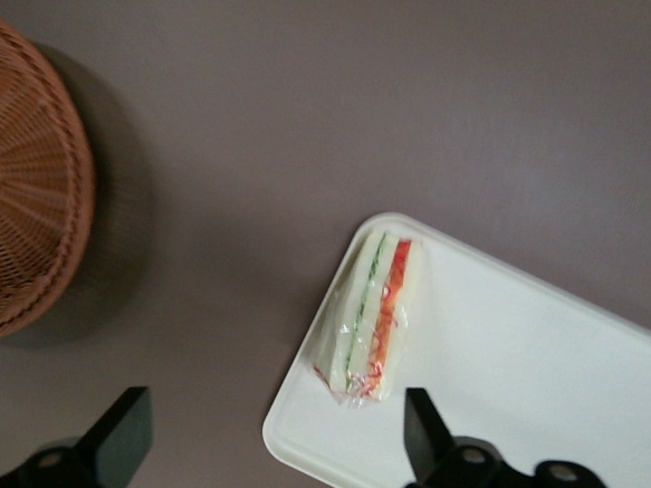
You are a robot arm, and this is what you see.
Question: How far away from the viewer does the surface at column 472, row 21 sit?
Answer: 35.9 centimetres.

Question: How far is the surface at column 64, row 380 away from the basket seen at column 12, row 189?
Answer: 19.8 centimetres.

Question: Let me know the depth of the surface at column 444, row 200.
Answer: 38.1 centimetres.

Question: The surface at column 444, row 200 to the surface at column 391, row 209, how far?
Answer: 4.7 centimetres.

